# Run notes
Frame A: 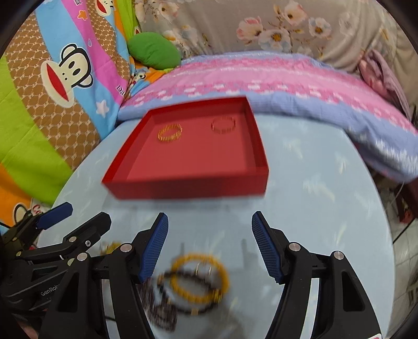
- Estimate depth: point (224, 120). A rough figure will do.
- 35 centimetres
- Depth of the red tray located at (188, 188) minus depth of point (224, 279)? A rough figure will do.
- 5 centimetres
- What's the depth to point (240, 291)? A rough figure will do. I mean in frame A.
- 14 centimetres
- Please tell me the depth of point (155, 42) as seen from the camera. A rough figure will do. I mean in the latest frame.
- 64 centimetres
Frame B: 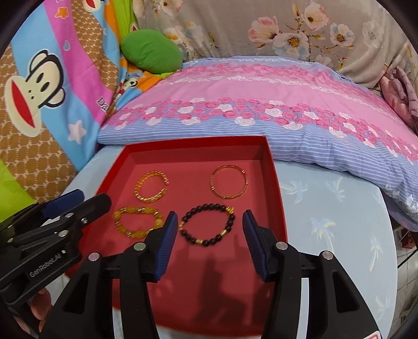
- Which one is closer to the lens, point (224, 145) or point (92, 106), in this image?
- point (224, 145)
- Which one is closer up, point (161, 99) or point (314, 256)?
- point (314, 256)
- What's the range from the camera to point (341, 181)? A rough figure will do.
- 20 centimetres
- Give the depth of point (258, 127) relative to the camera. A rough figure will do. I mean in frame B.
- 26 centimetres
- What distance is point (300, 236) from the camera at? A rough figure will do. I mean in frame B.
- 16 centimetres
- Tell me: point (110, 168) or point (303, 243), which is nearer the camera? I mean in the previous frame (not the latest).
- point (303, 243)
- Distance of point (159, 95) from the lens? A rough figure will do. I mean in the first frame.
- 47 centimetres
